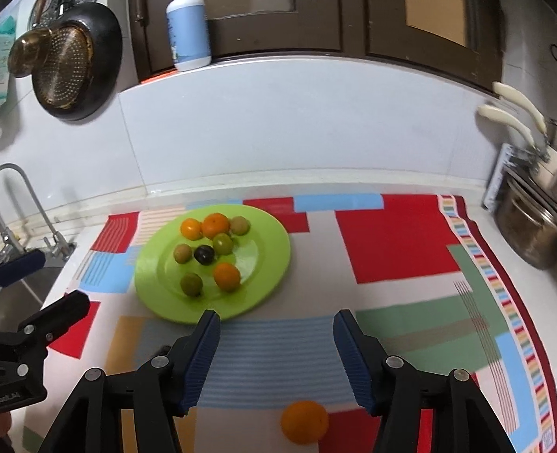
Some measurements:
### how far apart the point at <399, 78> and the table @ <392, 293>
Roughly 31.8 cm.

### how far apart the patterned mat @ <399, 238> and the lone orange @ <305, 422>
Roughly 29.2 cm.

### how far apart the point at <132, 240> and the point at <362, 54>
Roughly 51.3 cm.

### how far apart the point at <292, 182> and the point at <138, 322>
Roughly 31.2 cm.

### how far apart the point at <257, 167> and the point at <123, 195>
Roughly 27.3 cm.

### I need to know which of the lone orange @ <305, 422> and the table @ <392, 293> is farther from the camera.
The table.

